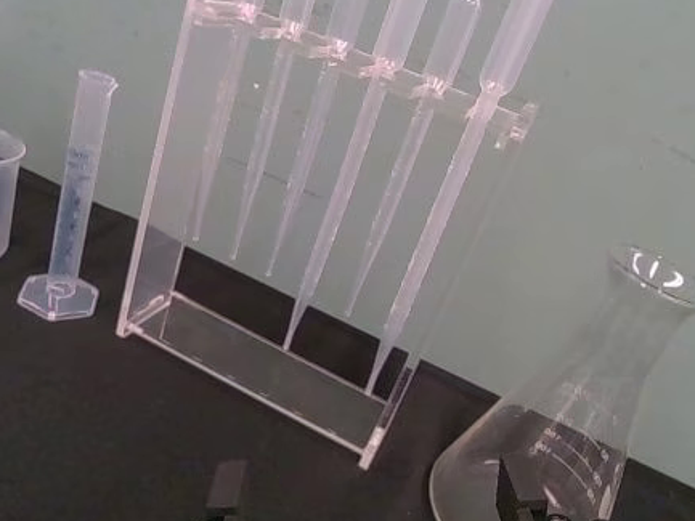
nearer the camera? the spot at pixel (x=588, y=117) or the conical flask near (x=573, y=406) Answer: I'd say the conical flask near (x=573, y=406).
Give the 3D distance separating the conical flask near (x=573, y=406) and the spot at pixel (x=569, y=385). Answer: Best guess: 0.009 meters.
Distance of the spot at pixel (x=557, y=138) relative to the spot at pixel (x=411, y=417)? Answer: About 0.346 meters apart.
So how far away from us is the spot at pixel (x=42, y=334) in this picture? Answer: That's 0.327 meters.
